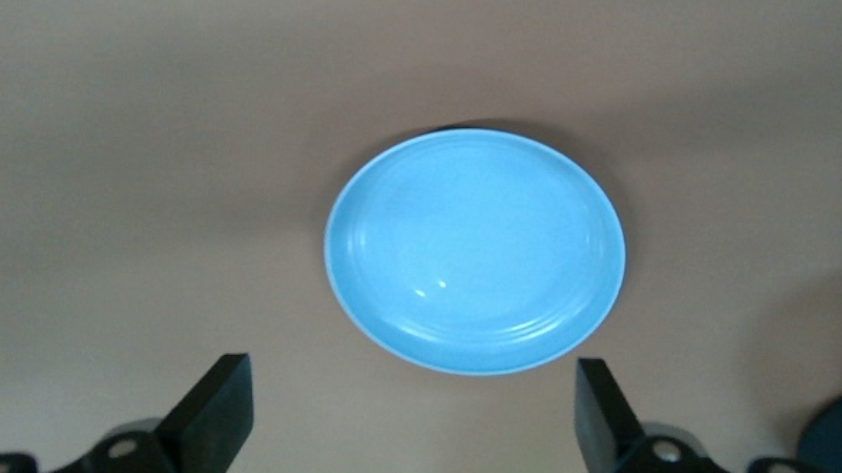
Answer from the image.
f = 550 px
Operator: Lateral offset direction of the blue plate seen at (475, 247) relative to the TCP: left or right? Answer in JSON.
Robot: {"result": "right"}
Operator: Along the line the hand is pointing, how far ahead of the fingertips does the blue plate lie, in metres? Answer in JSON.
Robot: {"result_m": 0.218}
